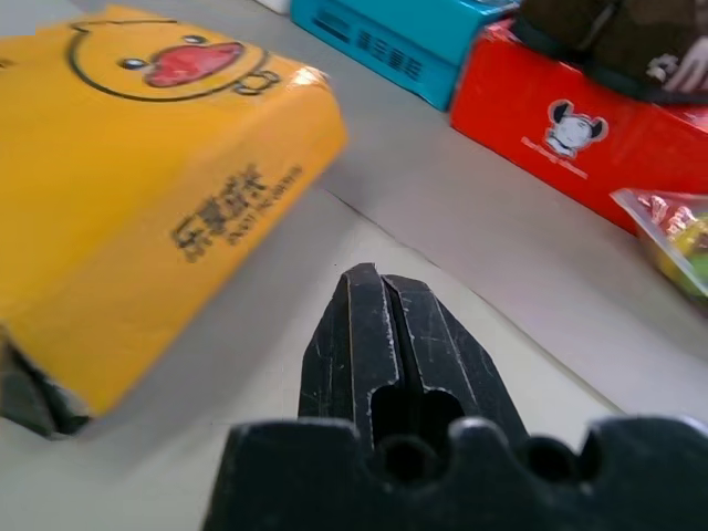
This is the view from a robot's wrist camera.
(1) Which of these two is further from the camera: the surface at (413, 90), the surface at (249, 180)?
Solution: surface at (413, 90)
(2) Depth to the surface at (89, 272), please. (Unit: millimetres)
Solution: 120
(3) Please give distance of the surface at (254, 401) from the surface at (89, 272). (Unit: millimetres)
Solution: 75
(4) distance camera the surface at (687, 250)
(Unit: millimetres)
Solution: 242
(5) Depth estimate for the surface at (254, 401), please. (Unit: millimetres)
Solution: 163
(6) How far would I have to move to get from the surface at (408, 254) to the surface at (413, 90) in a straight line? (Unit: millimetres)
Solution: 219
(7) Estimate the camera's range to the surface at (428, 123). (Unit: millimetres)
Solution: 361
